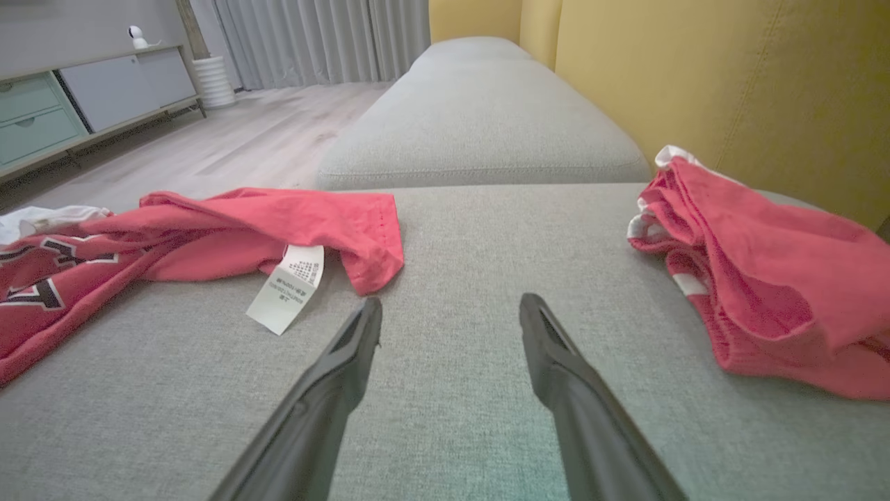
Operator: At a constant speed, which of the white ribbed cylinder located at [217, 91] or the label located at [295, 277] would the camera reach later if heading straight for it?
Robot: The white ribbed cylinder
Operator: Someone ordered these by distance from the lens, farthest first: the white ribbed cylinder located at [217, 91], then the label located at [295, 277]. Is that correct or wrong?
Robot: Correct
Operator: Which way, left or right, should the robot turn its wrist to bring the label located at [295, 277] to the middle of the picture?
Robot: Left
